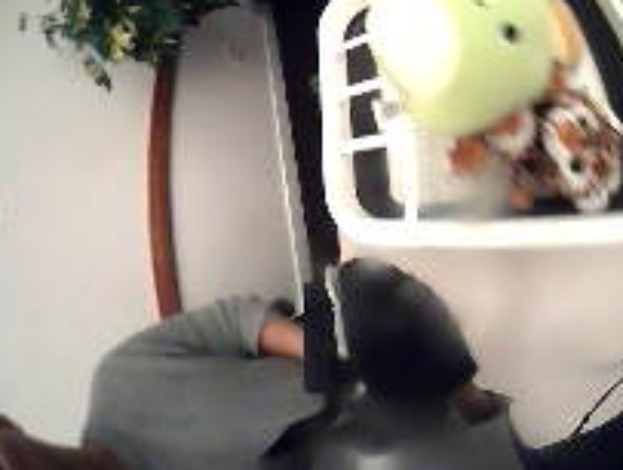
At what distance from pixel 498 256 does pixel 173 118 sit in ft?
4.123

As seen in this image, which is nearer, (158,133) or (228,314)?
(228,314)

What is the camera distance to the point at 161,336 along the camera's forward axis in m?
0.376

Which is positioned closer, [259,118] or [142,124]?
[142,124]

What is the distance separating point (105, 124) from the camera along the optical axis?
701mm

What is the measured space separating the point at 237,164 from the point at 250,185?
134mm

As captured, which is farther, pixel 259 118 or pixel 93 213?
pixel 259 118

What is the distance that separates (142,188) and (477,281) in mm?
1094

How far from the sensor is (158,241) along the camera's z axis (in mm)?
866

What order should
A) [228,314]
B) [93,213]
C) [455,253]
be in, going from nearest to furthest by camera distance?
[455,253]
[228,314]
[93,213]

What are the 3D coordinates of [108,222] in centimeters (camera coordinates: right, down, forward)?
(-77.4, -1.5, 73.5)

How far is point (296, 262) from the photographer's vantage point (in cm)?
145.4

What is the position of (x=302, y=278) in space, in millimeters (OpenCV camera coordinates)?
(-55, 268, 1482)

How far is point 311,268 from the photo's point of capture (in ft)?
5.113

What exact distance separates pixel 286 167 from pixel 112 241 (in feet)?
3.430

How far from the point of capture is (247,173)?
1234 millimetres

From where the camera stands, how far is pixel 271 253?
1.325 metres

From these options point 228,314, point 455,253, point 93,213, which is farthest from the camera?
point 93,213

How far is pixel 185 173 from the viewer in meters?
0.987

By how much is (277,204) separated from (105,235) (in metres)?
0.900

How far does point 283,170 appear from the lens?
142.6 cm

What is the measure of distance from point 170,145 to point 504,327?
1.234 metres

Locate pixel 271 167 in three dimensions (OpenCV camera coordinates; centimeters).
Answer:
(-23.7, -39.9, 136.2)
